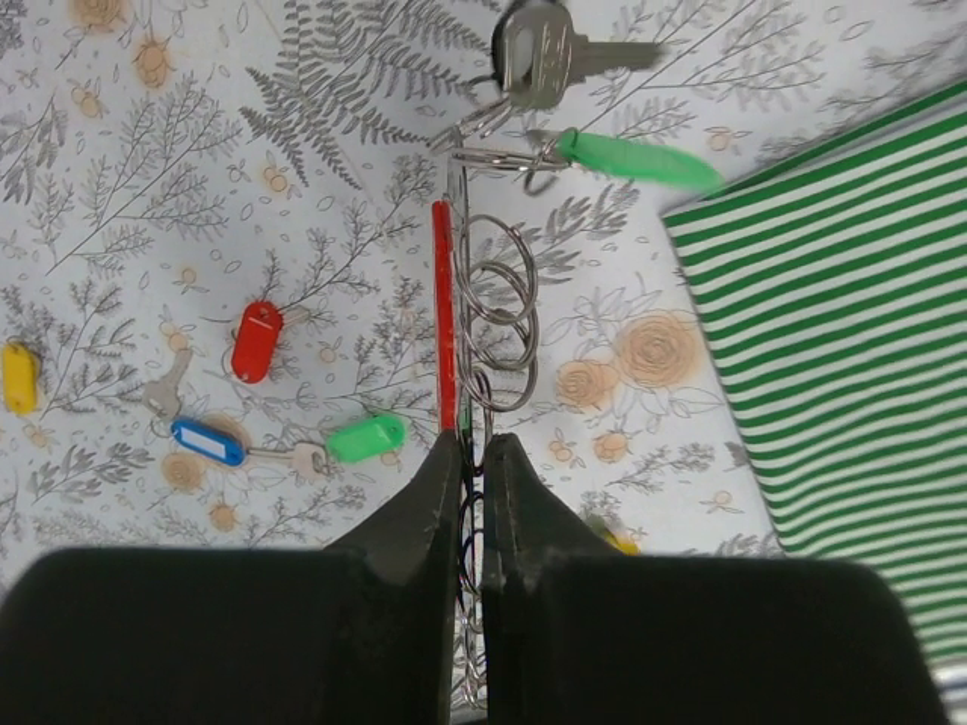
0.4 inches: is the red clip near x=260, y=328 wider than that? Yep
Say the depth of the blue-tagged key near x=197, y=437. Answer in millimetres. 353 millimetres
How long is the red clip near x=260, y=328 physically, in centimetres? 4.8 centimetres
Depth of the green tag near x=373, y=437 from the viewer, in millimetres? 332 millimetres
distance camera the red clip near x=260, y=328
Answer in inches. 12.6 inches
